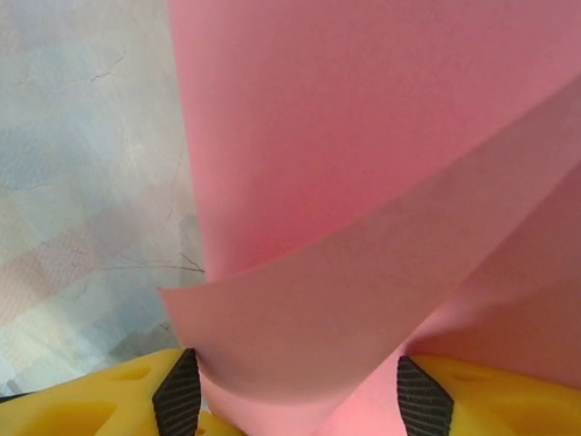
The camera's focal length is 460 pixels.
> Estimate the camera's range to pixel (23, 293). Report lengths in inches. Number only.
9.0
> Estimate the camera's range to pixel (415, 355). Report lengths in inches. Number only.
3.4
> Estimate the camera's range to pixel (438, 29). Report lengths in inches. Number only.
2.3
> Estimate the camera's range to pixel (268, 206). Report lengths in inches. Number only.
3.7
